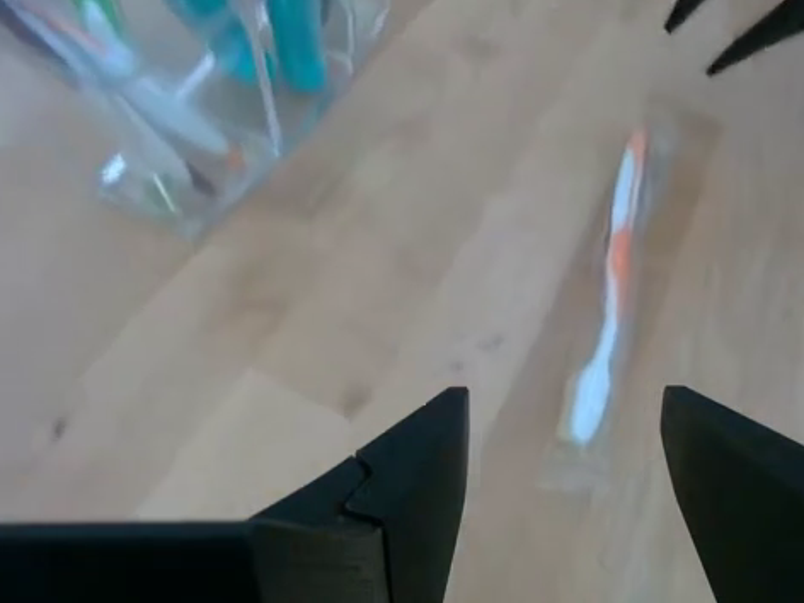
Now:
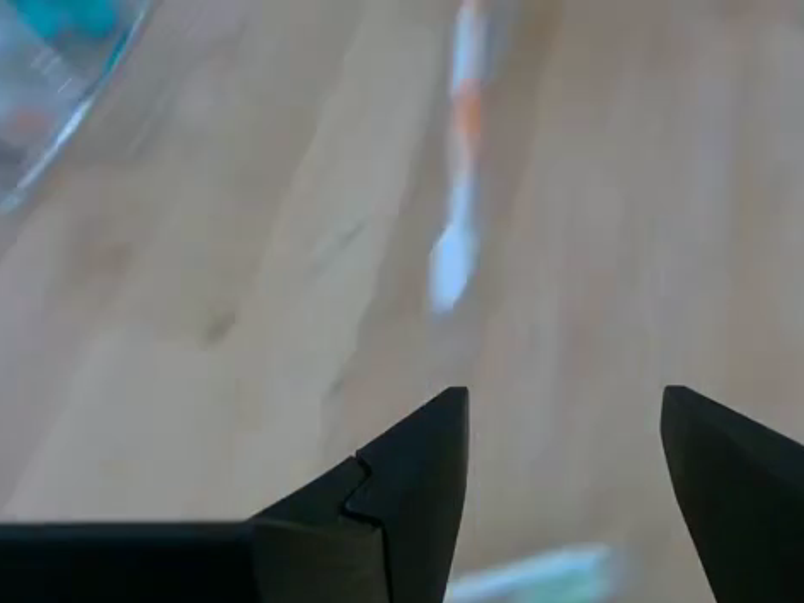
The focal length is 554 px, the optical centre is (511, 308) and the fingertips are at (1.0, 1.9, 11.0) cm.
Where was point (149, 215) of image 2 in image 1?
[311, 272]
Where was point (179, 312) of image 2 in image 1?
[320, 374]
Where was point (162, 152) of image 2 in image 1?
[336, 214]
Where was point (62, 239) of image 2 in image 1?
[228, 275]
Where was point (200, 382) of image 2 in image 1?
[326, 448]
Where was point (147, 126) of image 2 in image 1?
[328, 186]
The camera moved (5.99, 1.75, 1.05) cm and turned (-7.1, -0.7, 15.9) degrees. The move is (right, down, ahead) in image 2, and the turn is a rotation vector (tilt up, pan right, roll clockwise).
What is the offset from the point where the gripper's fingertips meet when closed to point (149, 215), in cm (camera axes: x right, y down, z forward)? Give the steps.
Same point in image 1: (311, 272)
Lens distortion: small
Without the rotation = (311, 272) rotated by (7.1, 0.7, -15.9) degrees = (305, 259)
Shift in x = 305 - 149 = 156 px
Pixels from centre = 305 - 511 = -206 px
Depth = (focal length * move right - pixels from centre * move ahead) / shift = (554 * 5.99 - (-206) * 1.05) / 156 = (3318.46 - (-216.3)) / 156 = 3534.76 / 156 = 22.7 cm
Right of the camera ~ -15.1 cm
Down from the camera ~ -3.9 cm
Offset = (right, down, depth) - fingertips = (-15.1, -3.9, 22.7) - (1.0, 1.9, 11.0) = (-16.1, -5.8, 11.7) cm
Between the fingers? no
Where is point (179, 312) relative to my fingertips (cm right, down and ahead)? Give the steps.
Same point in image 1: (320, 374)
Lens distortion: small
Without the rotation = (320, 374) rotated by (7.1, 0.7, -15.9) degrees = (345, 354)
Shift in x = 345 - 179 = 166 px
Pixels from centre = 345 - 511 = -166 px
Depth = (focal length * move right - pixels from centre * move ahead) / shift = (554 * 5.99 - (-166) * 1.05) / 166 = (3318.46 - (-174.3)) / 166 = 3492.76 / 166 = 21.0 cm
Right of the camera = (x - centre x) * depth / focal length = (179 - 511) * 21.0 / 554 = -12.6 cm
Down from the camera = (y - centre y) * depth / focal length = (312 - 308) * 21.0 / 554 = 0.2 cm
Offset = (right, down, depth) - fingertips = (-12.6, 0.2, 21.0) - (1.0, 1.9, 11.0) = (-13.6, -1.7, 10.0) cm
Between the fingers? no
